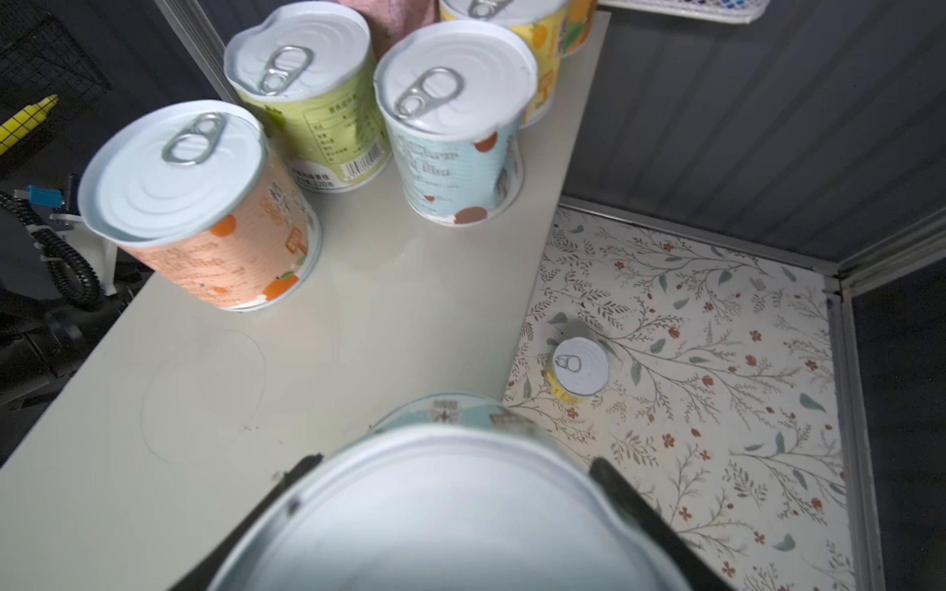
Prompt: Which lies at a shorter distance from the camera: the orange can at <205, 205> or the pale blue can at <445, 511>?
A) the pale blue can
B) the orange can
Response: A

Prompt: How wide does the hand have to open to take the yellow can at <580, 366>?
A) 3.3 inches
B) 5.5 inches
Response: A

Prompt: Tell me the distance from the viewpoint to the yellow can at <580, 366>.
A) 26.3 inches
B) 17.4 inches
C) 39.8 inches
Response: B

